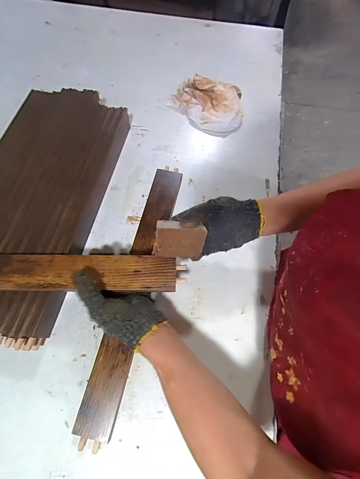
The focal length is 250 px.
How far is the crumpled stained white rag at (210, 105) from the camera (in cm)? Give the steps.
Edges: (171, 96), (243, 117)
Real size ≈ 17.2 cm
Apparent size = √((243 - 171)² + (117 - 96)²) = 75 px
Depth = focal length × real size / apparent size = 250 × 17.2 / 75 = 57.3 cm
